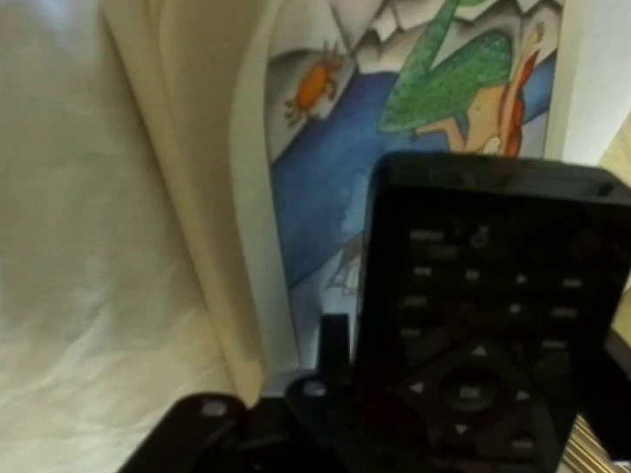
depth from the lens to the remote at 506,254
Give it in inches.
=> About 5.0 in from the camera.
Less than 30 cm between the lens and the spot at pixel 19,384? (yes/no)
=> Yes
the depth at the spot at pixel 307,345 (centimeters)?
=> About 18.1 cm from the camera.
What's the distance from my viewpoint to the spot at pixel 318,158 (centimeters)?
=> Depth: 15.5 cm.
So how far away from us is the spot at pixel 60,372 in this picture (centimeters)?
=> It's about 15.7 cm away.
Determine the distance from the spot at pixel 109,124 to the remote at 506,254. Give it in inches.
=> I get 3.4 in.
